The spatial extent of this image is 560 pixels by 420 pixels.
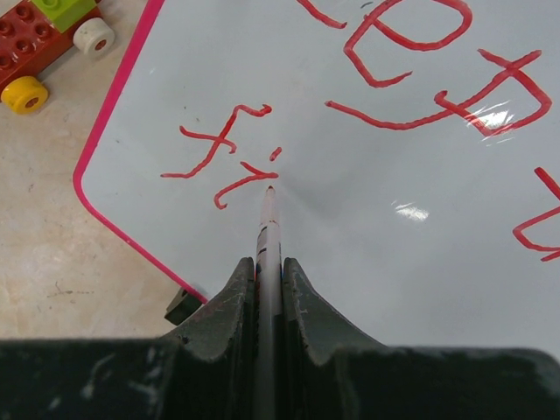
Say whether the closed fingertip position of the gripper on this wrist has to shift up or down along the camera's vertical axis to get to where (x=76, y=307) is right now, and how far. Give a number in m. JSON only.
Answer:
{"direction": "down", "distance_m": 0.053}

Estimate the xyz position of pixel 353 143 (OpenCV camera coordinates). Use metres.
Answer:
(0.034, -0.031, 0.173)

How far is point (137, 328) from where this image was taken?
0.297 m

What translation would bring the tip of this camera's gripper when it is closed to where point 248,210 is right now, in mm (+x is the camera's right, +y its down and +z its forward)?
(-16, -21, 72)

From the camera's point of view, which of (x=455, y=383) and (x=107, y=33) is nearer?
(x=455, y=383)

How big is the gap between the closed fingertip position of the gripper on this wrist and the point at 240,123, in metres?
0.077

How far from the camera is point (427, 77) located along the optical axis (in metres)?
0.145

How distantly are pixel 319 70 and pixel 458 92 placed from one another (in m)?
0.055

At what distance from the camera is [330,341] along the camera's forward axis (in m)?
0.069

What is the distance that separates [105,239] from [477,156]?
259 millimetres

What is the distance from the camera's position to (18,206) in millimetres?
278

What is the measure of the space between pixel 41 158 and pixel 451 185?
28.0 centimetres

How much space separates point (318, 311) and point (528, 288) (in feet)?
0.505

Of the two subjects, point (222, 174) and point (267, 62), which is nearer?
point (267, 62)

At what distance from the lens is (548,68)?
130 mm

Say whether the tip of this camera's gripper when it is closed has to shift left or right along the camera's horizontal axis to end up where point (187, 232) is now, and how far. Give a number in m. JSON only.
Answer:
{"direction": "left", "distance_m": 0.058}

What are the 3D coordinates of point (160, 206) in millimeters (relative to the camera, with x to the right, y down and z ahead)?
(-76, -2, 242)

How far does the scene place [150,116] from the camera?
203mm

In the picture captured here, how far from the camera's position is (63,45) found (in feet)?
0.892

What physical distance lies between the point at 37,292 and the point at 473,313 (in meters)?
0.299

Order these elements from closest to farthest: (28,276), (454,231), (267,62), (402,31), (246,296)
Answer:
(246,296)
(402,31)
(267,62)
(454,231)
(28,276)

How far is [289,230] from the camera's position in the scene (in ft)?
0.718

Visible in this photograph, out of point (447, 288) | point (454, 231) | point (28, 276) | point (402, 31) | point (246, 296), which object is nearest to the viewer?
point (246, 296)

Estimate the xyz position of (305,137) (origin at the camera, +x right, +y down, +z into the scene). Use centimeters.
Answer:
(1.2, -3.4, 18.0)

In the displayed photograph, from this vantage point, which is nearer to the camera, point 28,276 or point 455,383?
point 455,383

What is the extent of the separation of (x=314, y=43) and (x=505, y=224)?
4.63 inches

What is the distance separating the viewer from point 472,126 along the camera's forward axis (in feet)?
0.493
